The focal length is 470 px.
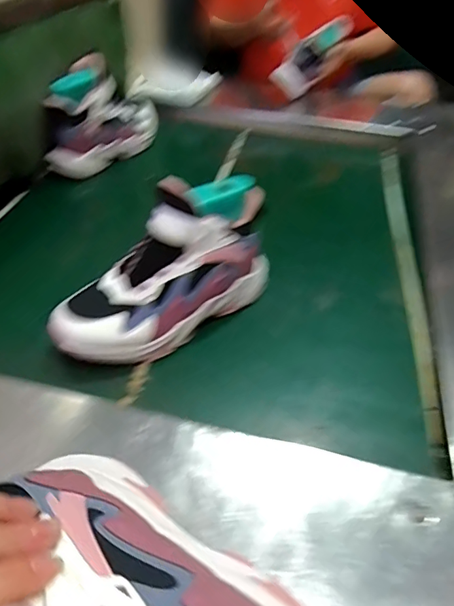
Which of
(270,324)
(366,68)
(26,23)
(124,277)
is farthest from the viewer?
(366,68)

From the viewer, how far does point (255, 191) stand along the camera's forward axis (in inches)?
21.30

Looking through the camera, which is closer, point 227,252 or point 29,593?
point 29,593

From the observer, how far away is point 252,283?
0.579m

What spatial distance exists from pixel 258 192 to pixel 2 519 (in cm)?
42.6

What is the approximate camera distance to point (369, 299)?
612 millimetres

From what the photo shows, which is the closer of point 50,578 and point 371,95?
point 50,578

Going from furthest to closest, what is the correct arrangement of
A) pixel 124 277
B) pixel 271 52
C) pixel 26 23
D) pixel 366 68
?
pixel 366 68 > pixel 271 52 > pixel 26 23 > pixel 124 277

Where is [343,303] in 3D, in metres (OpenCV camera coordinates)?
(0.151, 0.001, 0.604)

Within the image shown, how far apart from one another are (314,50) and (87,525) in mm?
1027

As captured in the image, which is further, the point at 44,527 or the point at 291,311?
the point at 291,311

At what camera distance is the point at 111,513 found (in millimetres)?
265

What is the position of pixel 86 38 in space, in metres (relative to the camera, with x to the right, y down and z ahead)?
(-0.236, -0.444, 0.781)

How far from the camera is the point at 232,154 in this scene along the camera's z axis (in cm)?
93.1

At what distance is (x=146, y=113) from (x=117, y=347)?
59.4cm

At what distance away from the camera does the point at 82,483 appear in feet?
0.926

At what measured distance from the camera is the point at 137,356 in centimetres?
50.4

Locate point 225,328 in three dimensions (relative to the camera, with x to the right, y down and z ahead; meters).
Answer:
(-0.002, 0.031, 0.565)

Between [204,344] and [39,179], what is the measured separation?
44.5cm

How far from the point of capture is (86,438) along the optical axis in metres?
0.413

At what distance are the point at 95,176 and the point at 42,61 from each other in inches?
7.56

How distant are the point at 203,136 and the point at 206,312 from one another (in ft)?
2.135

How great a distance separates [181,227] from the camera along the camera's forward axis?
1.625ft
